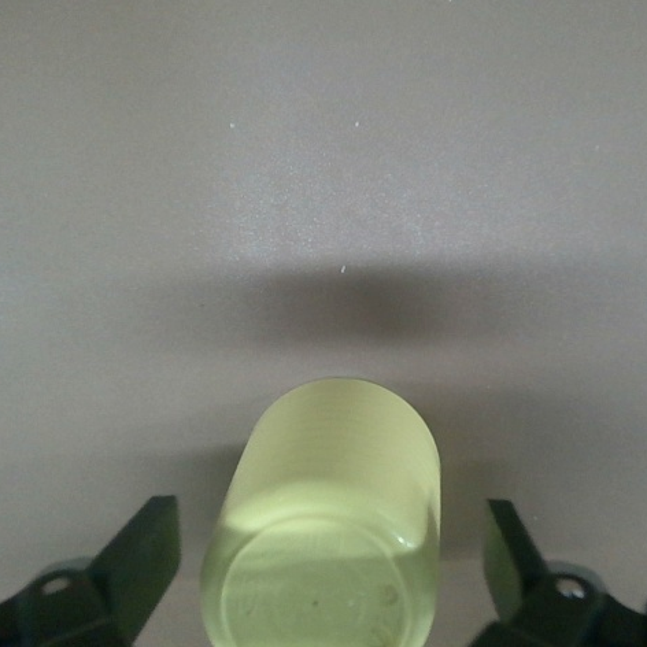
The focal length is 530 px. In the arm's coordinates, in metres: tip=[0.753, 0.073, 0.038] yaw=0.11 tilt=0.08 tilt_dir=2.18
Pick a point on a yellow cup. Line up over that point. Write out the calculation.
Yellow cup: pixel (321, 558)
Where the gripper would land: (337, 513)
Offset right in the image ≈ 0.001 m
Offset up in the image ≈ 0.008 m, after correcting for the viewing angle (in raw pixels, the point is below the landing spot)
Image right, in the arm's axes = (cos(yaw), sin(yaw)) = (cos(0.11), sin(0.11)) = (0.994, 0.110)
Image up, in the arm's axes = (-sin(yaw), cos(yaw)) = (-0.110, 0.994)
Move = offset right * image right + offset up * image up = 0.001 * (0.994, 0.110) + 0.008 * (-0.110, 0.994) = (0.000, 0.008) m
Target = tip + move = (0.753, 0.073) + (0.000, 0.008) = (0.753, 0.081) m
Length of the move = sqrt(0.000^2 + 0.008^2) = 0.008 m
Lined up before the move (within 0.02 m)? 0.008 < 0.02, so yes
